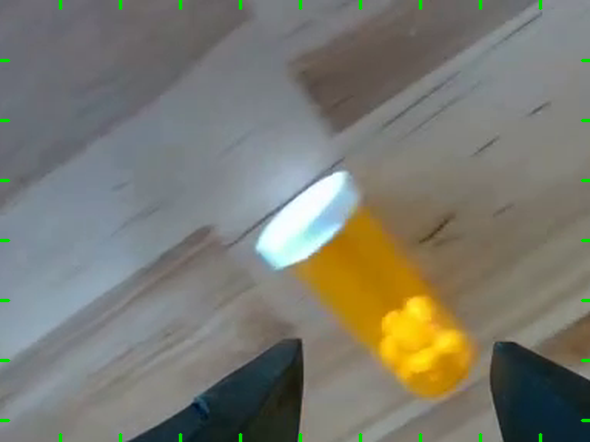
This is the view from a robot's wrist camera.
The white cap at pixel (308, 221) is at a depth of 13 cm.
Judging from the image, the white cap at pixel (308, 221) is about 3 cm long.
